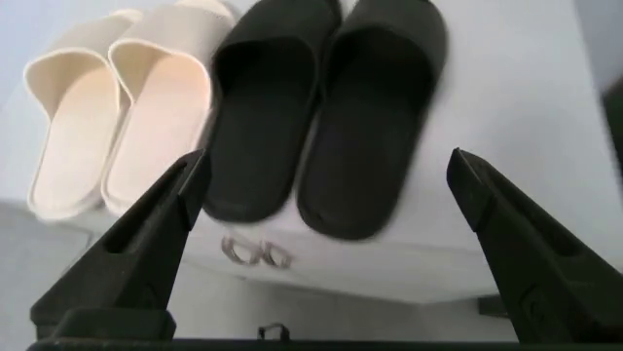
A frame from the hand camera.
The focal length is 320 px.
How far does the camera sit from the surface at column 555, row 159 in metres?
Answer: 0.267 m.
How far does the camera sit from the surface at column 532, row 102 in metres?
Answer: 0.293 m.
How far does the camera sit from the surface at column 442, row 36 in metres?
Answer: 0.291 m.
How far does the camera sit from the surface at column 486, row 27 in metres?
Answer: 0.340 m.
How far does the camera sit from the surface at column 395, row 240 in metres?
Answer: 0.264 m.
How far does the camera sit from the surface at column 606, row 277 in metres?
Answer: 0.070 m.
